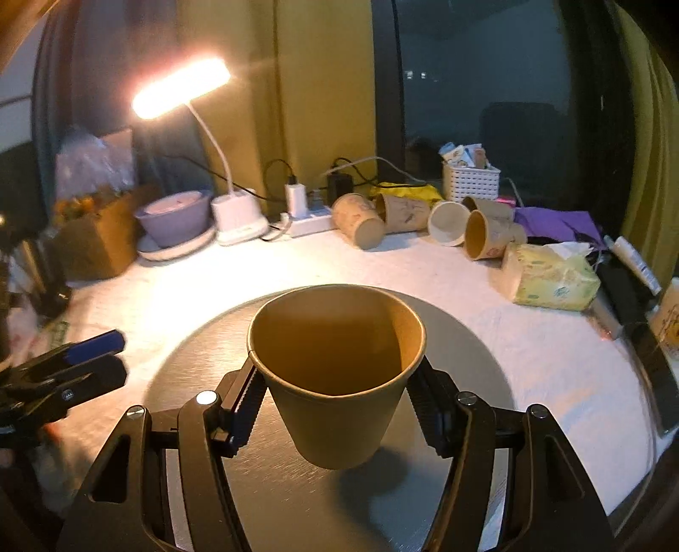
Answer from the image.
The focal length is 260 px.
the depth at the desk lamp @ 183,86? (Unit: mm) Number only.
249
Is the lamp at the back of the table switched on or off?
The lamp is switched on.
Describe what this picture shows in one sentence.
A black two-fingered gripper holds a brown paper cup over a round grey surface on a white-covered table, with more cups, a lit lamp, a tissue pack and other clutter around the back.
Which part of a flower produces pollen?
The anther
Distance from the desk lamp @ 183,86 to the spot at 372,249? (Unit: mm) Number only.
386
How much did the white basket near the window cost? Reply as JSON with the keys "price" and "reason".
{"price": null, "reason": "The photo doesn't show what the basket cost, so I can't tell."}
